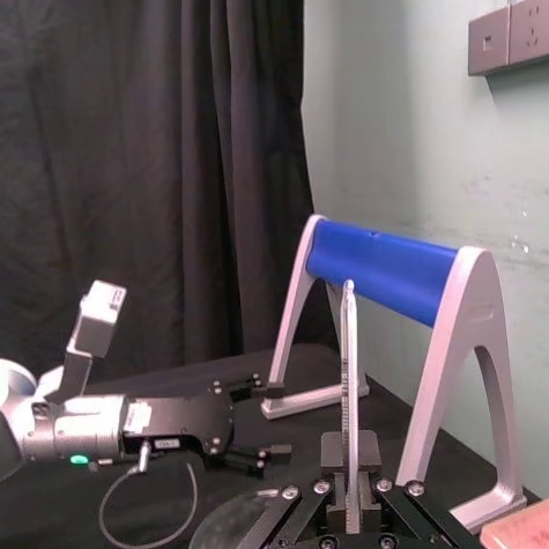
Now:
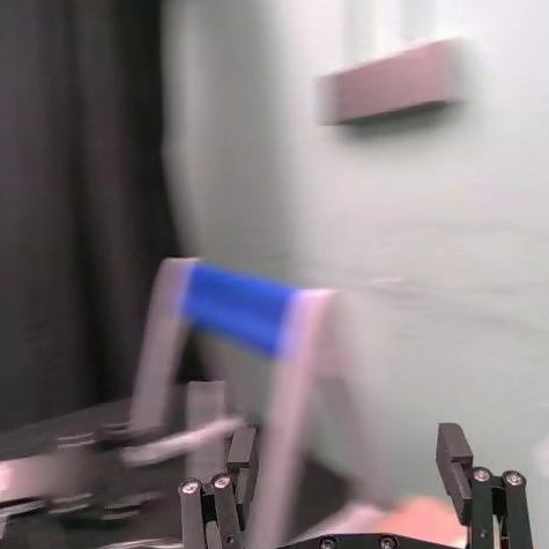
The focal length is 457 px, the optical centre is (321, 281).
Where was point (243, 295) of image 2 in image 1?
[382, 254]
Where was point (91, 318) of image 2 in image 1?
[221, 276]
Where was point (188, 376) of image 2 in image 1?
[307, 338]
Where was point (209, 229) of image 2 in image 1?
[331, 194]
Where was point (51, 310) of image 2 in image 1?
[187, 267]
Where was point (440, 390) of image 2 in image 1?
out of view
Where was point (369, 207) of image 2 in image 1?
[511, 167]
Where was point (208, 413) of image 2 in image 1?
[331, 374]
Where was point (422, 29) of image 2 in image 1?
out of view
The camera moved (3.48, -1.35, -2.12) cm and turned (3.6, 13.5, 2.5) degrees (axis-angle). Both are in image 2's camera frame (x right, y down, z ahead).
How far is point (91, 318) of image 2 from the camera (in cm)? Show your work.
Match in image 1: (221, 276)
Lens distortion: small
Without the rotation = (221, 276) rotated by (-3.6, -13.5, -2.5) degrees = (100, 313)
Parallax in x = 100 − 91 = 9 px, too small to triangulate
Depth ≈ 107.4 cm
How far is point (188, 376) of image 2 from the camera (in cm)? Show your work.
Match in image 1: (307, 338)
Lens distortion: small
Without the rotation = (307, 338) rotated by (-3.6, -13.5, -2.5) degrees = (199, 373)
Parallax in x = 199 − 188 = 11 px
Pixels from centre = 199 − 321 = -122 px
Depth = (focal length × move right − pixels from centre × move ahead) ÷ parallax = (457 × 3.48 − (-122) × (-2.12)) ÷ 11 = (1590.36 − 258.64) ÷ 11 = 1331.72 ÷ 11 = 121.1 cm
